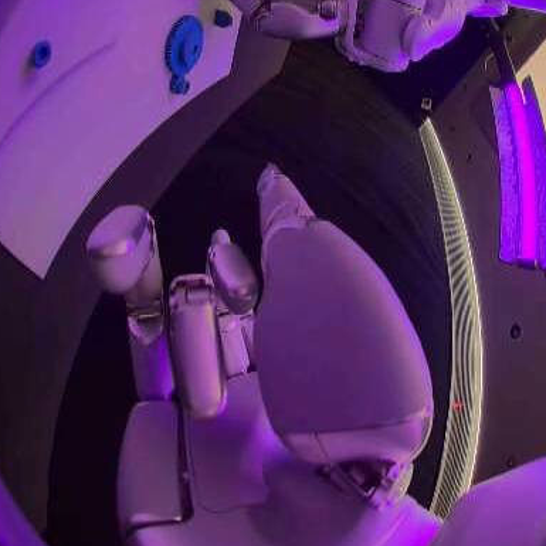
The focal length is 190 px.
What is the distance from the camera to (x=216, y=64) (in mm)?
231

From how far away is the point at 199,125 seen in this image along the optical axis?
307 mm

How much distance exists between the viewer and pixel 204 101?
0.907 ft

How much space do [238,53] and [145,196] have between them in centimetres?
28.1

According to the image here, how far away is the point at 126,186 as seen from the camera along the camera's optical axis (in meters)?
0.201

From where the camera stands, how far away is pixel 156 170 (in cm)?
25.5

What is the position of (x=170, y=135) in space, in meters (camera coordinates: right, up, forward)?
(-0.162, 0.169, 0.244)

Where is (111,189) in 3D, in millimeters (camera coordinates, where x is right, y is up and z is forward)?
(-197, 77, 174)

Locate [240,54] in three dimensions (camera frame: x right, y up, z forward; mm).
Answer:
(-69, 348, 280)

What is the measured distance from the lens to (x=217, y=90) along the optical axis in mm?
291

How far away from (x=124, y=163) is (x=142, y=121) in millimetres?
47

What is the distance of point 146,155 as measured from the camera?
0.697 feet

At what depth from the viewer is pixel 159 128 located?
0.210 metres

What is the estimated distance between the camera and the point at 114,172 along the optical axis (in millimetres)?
166
